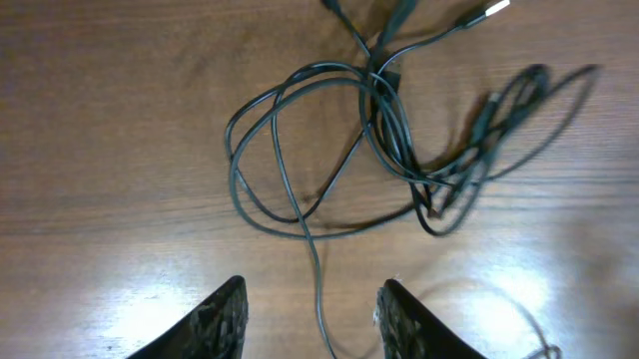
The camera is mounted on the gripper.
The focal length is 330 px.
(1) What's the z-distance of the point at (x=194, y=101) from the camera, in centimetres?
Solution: ~25 cm
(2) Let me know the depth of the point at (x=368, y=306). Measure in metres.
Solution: ~0.28 m
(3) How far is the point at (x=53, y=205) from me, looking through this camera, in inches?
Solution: ~11 in
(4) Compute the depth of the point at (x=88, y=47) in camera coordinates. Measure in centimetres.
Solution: ~25 cm
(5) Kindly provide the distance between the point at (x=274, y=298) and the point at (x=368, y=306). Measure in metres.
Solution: ~0.08 m
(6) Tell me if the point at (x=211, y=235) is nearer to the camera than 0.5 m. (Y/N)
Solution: Y
